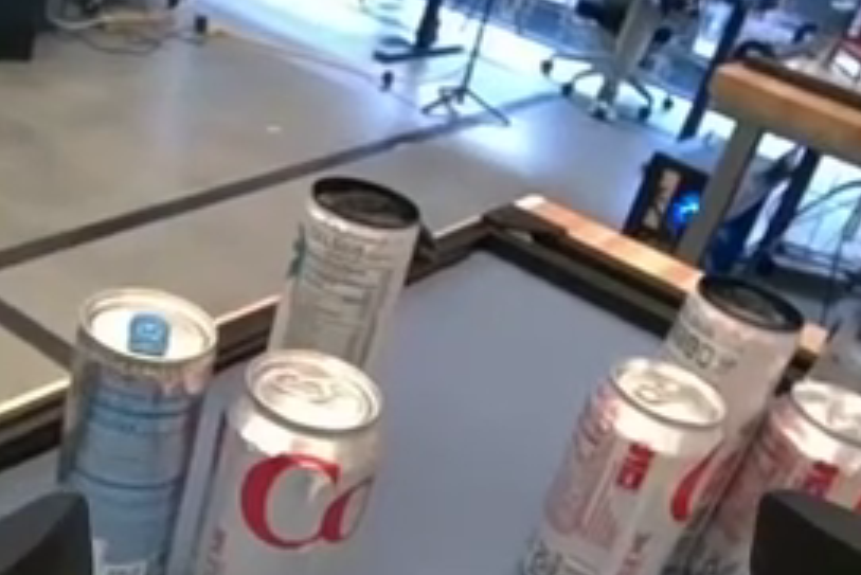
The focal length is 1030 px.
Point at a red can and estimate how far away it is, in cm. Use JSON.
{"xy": [300, 439], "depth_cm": 38.6}
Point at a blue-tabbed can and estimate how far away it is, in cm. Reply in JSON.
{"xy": [144, 331], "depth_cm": 39.6}
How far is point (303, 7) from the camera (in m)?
4.09
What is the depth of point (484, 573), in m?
0.53
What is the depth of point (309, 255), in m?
0.48
